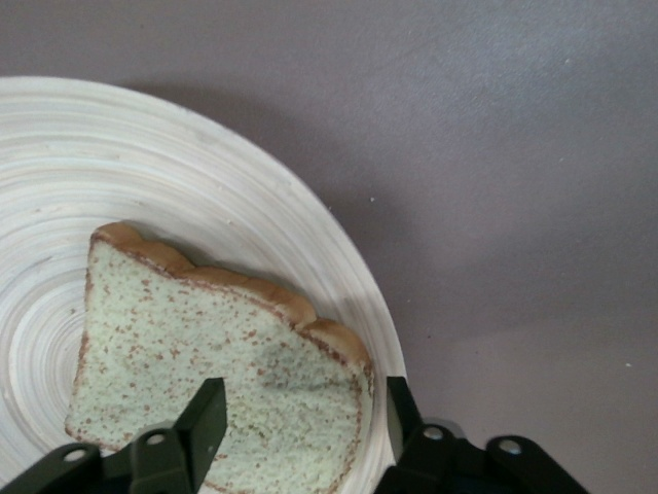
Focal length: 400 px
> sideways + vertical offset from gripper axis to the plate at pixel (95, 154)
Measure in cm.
The gripper should go 8.6 cm left and 9.8 cm up.
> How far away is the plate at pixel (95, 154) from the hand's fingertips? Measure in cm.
13.0 cm, roughly.
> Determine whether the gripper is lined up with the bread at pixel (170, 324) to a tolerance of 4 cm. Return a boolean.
false
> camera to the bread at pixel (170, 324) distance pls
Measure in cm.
16.8 cm from the camera.
